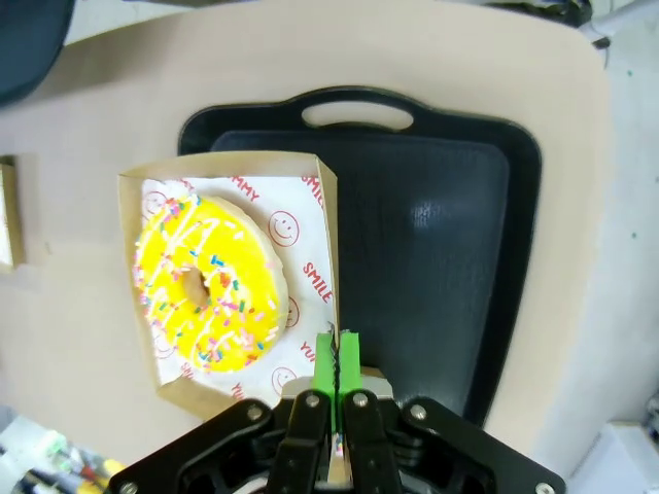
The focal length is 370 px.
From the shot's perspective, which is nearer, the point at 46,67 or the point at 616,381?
the point at 46,67

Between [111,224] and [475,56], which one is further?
[111,224]

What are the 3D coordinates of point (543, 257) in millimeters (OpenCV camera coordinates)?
(187, 1, 293)

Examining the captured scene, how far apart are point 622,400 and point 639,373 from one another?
156mm

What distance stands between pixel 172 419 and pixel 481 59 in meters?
0.506

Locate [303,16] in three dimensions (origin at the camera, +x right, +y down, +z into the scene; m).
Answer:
(-0.023, -0.199, 0.265)

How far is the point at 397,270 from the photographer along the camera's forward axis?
1.012ft

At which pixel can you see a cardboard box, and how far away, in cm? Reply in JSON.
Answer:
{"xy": [310, 206], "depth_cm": 15.4}

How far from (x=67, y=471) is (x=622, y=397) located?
208.1cm

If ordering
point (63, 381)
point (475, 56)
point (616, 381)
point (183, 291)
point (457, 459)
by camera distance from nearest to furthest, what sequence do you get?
point (457, 459)
point (183, 291)
point (475, 56)
point (63, 381)
point (616, 381)

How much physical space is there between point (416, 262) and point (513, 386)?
0.171 m

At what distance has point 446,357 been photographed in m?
0.325

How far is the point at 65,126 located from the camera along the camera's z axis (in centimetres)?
31.8

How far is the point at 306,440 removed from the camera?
0.287ft

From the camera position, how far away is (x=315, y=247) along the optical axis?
6.15 inches

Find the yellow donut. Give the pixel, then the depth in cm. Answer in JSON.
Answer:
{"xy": [211, 283], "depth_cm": 16.3}

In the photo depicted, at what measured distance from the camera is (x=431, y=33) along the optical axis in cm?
25.6

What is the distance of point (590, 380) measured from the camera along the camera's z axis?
1238 millimetres

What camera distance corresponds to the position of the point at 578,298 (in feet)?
0.976
